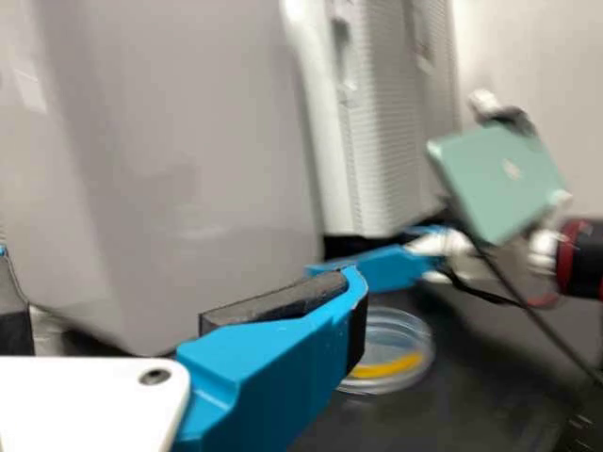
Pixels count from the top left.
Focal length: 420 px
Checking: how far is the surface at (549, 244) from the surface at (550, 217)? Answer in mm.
24 mm
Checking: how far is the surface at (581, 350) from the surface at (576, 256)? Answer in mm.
79 mm
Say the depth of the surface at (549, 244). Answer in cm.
32.8 cm
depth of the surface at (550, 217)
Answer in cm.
33.8 cm
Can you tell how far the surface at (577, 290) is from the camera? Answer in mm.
316 mm
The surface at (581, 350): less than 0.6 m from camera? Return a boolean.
true
